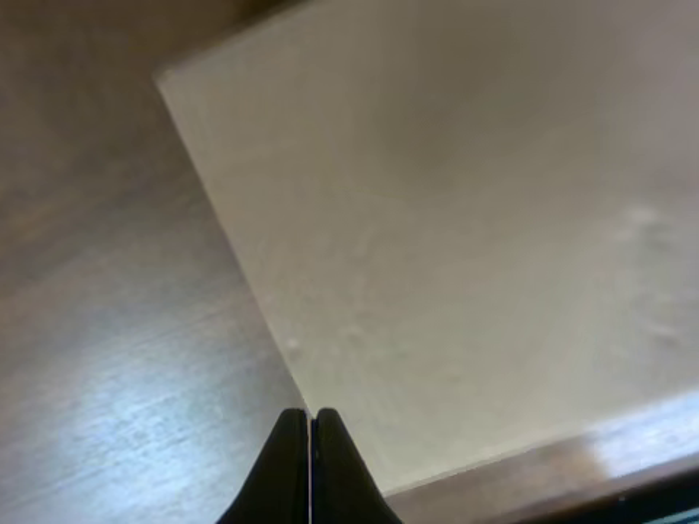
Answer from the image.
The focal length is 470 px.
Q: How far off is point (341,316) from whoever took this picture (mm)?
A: 138 mm.
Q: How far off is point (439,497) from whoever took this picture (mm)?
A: 335 mm.
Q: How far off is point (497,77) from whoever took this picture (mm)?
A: 119 mm.
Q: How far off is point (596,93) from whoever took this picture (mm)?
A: 121 mm.
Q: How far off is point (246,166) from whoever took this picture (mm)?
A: 126 mm.
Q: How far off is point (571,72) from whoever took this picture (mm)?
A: 119 mm.
